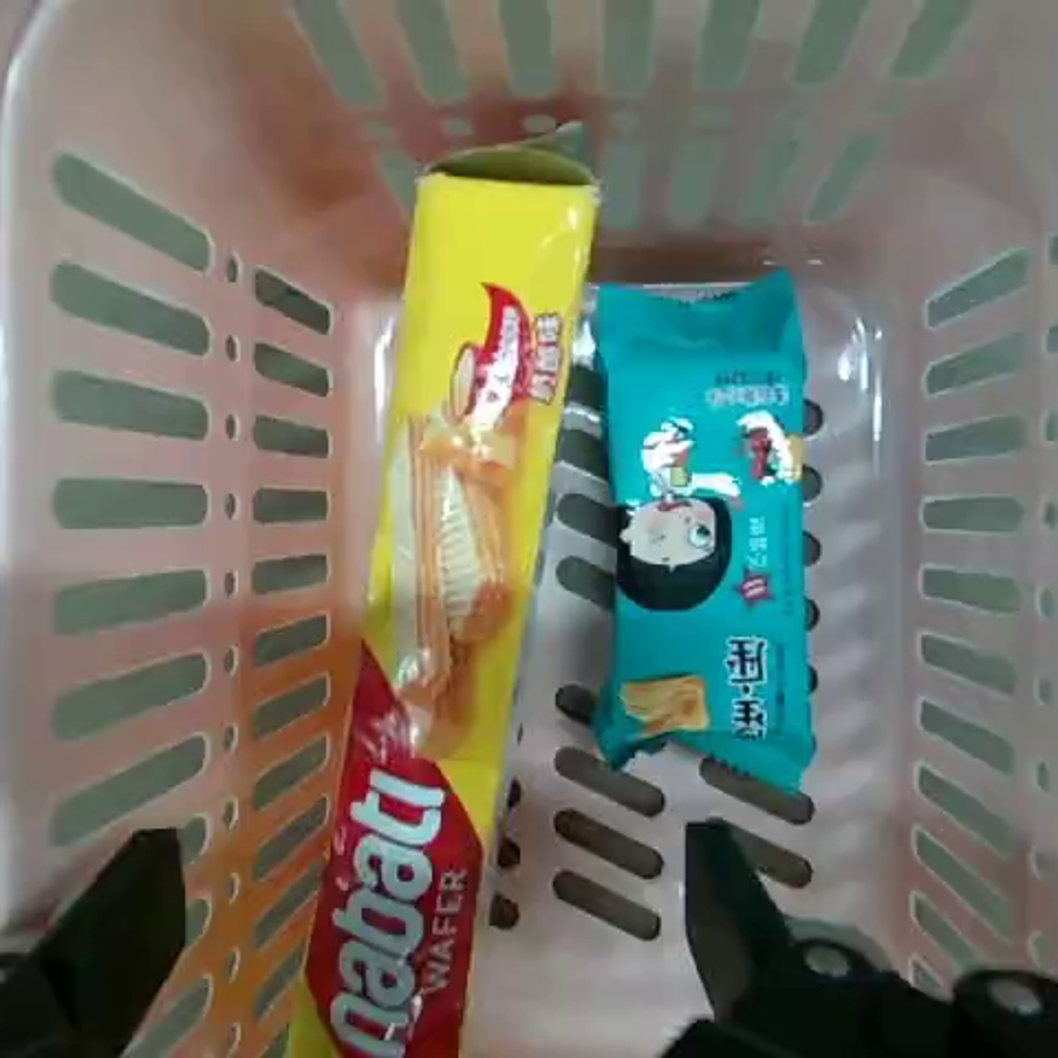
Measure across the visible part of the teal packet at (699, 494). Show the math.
True span ≈ 11.4 cm
Opposite edges: (695, 300), (705, 754)
Span in the image = √((705 − 695)² + (754 − 300)²) = 454 px
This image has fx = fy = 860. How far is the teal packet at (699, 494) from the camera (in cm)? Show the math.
Depth = focal length × true span ÷ span in the image = 860 × 11.4 ÷ 454 = 21.6 cm
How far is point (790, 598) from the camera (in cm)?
20.3
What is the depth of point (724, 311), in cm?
21.5
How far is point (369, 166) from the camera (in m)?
0.19
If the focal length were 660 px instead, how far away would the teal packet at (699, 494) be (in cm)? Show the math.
Depth = focal length × true span ÷ span in the image = 660 × 11.4 ÷ 454 = 16.6 cm
